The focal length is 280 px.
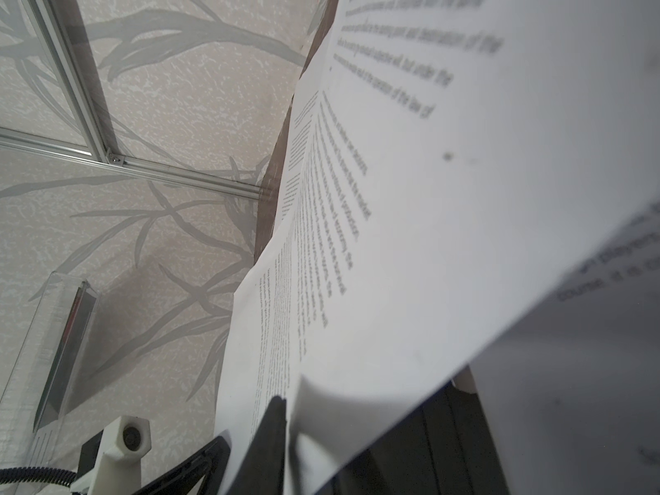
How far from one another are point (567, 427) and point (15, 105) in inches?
35.76

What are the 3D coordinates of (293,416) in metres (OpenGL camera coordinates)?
(-0.013, -0.053, -0.092)

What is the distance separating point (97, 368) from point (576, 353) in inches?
29.61

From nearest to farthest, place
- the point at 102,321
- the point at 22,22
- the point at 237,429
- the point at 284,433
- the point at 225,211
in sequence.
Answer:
the point at 284,433 → the point at 237,429 → the point at 22,22 → the point at 102,321 → the point at 225,211

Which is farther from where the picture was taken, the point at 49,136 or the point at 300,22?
the point at 49,136

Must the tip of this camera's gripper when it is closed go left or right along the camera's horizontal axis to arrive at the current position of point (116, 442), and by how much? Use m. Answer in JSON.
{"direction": "left", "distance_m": 0.162}

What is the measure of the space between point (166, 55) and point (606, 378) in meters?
0.634

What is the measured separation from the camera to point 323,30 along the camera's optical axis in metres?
0.382

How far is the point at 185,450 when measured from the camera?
1.848 ft

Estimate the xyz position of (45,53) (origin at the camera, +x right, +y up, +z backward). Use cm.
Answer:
(-46.6, 29.9, -41.5)

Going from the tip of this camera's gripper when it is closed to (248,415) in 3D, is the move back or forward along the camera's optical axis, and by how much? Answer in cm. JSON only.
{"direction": "forward", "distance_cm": 9.7}

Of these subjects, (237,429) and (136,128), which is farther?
(136,128)

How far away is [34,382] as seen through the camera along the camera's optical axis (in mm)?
417

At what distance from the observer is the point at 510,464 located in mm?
97

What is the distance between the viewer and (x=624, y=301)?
0.079 metres

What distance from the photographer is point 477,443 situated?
108 mm

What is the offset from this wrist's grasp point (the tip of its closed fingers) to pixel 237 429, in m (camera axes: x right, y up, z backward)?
(-0.056, -0.071, -0.100)

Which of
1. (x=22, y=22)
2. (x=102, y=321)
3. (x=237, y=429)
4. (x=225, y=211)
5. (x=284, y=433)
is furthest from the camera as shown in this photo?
(x=225, y=211)

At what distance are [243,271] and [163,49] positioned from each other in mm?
476

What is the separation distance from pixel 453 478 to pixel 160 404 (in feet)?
2.160

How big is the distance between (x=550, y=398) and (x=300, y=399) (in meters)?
0.076

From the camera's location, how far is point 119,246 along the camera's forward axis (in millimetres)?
628

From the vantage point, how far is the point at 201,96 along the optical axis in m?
0.540

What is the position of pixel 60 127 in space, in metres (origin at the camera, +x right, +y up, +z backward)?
(-0.614, 0.255, -0.577)

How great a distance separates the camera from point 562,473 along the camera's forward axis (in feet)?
0.277

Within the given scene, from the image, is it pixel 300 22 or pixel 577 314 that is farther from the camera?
pixel 300 22

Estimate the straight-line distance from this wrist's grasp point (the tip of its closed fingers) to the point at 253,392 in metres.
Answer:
0.118
